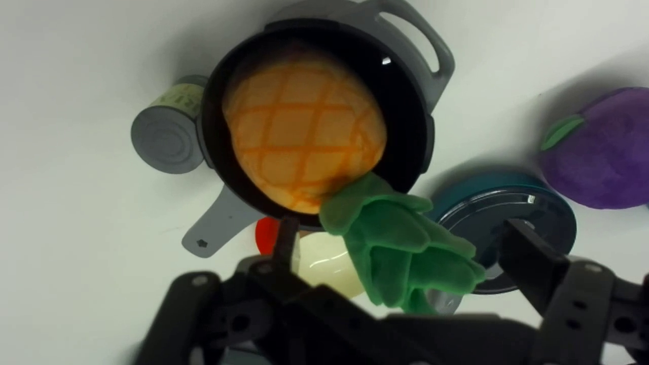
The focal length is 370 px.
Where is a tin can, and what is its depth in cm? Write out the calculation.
Position in the image: (167, 137)
Opposite edges: (166, 172), (169, 88)
Span in pixels = √((169 - 166)² + (172 - 88)²) = 84 px
Real span ≈ 5.1 cm
Distance = focal length × real span / span in pixels = 370 × 5.1 / 84 = 22.5 cm
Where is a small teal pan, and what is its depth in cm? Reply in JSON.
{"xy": [475, 190], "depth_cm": 26.6}
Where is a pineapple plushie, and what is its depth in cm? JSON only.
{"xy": [303, 127], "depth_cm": 16.7}
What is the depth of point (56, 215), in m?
0.326
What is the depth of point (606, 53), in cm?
24.0
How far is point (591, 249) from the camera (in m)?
0.325
